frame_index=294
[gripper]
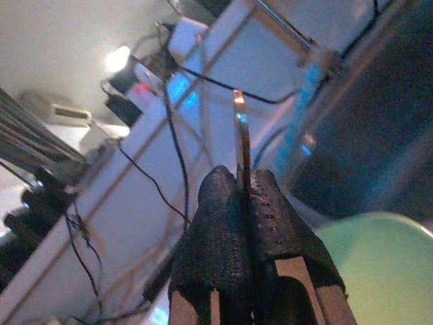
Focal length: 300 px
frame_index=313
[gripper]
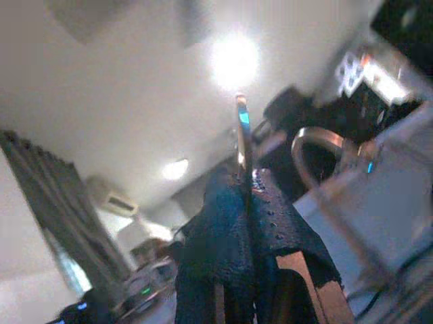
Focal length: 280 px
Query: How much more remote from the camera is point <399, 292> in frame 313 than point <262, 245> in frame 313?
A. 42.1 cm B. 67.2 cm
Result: A
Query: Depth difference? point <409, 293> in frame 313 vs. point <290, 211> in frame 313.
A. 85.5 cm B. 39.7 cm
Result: B
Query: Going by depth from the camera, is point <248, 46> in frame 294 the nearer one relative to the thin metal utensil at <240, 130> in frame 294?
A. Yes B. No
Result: B
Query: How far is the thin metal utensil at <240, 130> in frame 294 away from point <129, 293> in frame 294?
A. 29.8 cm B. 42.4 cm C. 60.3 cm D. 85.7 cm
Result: C
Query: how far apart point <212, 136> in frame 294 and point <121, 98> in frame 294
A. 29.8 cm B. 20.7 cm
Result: B
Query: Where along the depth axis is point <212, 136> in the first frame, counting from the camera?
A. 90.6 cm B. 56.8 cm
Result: B
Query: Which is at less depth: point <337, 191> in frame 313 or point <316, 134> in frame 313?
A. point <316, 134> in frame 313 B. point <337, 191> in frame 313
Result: A
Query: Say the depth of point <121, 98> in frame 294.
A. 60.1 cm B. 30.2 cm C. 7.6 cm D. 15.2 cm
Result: A
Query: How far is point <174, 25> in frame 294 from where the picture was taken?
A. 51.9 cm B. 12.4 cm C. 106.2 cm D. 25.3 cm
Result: A
